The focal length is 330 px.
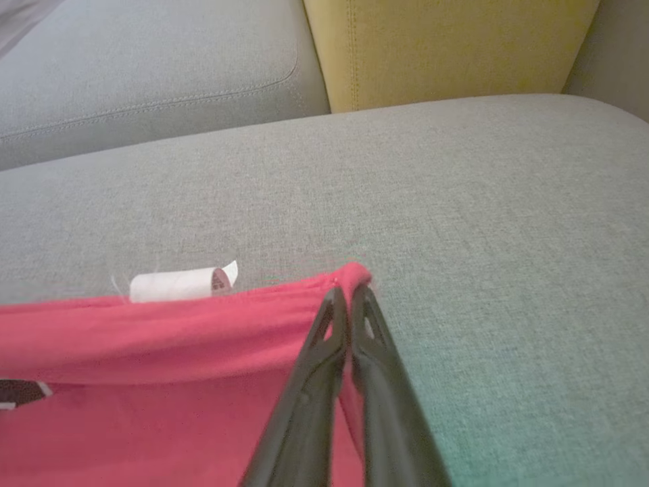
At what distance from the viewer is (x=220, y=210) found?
0.225 m

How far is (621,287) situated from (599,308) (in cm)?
2.2

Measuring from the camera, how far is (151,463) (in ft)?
0.432

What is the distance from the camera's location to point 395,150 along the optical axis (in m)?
0.259

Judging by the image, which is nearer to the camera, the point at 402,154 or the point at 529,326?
the point at 529,326

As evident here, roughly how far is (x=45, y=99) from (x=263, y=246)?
460 millimetres

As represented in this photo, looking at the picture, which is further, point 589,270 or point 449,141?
point 449,141

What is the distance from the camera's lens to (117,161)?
11.68 inches

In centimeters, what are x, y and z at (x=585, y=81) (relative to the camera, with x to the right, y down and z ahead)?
(32.5, -20.3, 40.4)

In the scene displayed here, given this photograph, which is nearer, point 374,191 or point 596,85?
point 374,191

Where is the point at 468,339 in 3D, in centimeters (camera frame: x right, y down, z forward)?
(6.9, 4.6, 15.2)

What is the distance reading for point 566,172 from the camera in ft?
0.748

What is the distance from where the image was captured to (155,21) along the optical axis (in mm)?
550

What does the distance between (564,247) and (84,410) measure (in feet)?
0.847

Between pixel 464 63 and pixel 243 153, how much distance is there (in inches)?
10.95

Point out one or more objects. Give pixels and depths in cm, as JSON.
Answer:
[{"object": "yellow cushion", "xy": [453, 47], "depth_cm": 36.6}]

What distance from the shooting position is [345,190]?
229 millimetres

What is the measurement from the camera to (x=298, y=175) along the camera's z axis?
246 millimetres
